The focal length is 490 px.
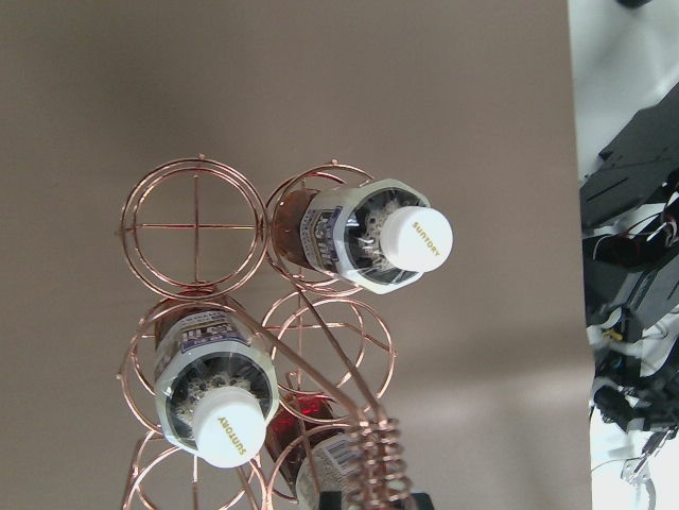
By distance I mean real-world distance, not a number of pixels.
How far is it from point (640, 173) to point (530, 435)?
1.130ft

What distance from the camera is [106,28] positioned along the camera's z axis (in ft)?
1.485

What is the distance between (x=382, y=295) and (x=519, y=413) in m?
0.228

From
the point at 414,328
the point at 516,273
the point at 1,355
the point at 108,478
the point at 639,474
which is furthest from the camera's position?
the point at 639,474

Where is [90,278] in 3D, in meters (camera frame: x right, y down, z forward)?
(-0.230, 0.019, 0.456)

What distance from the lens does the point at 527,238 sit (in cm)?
59.2

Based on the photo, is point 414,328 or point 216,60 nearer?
point 216,60

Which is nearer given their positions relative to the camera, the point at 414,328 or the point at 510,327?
the point at 414,328

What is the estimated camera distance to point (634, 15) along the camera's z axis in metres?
0.681

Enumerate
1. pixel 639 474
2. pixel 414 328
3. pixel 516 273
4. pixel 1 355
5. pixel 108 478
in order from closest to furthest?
pixel 1 355
pixel 108 478
pixel 414 328
pixel 516 273
pixel 639 474

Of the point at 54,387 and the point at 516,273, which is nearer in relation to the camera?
the point at 54,387

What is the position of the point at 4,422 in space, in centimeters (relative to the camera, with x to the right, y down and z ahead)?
(-29.9, 14.7, 43.8)

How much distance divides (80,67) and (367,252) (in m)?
0.345

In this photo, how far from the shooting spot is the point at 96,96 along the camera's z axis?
452 millimetres

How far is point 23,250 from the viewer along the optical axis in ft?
1.440

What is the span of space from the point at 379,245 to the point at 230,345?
0.099 metres

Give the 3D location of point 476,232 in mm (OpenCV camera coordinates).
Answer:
(158, -30, 572)

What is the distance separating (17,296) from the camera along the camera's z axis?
0.439 m

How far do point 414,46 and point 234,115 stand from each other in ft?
0.699

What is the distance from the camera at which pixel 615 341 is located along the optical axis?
61.8 centimetres

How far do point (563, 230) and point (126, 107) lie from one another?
1.663 ft

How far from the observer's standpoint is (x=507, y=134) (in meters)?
0.580

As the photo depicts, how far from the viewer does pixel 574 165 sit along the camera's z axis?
608 millimetres
